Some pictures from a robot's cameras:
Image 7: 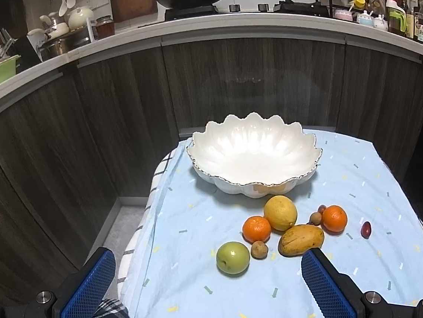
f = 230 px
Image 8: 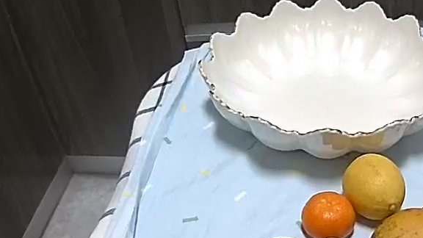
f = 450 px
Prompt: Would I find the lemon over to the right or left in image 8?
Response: right

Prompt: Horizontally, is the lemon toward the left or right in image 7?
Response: right

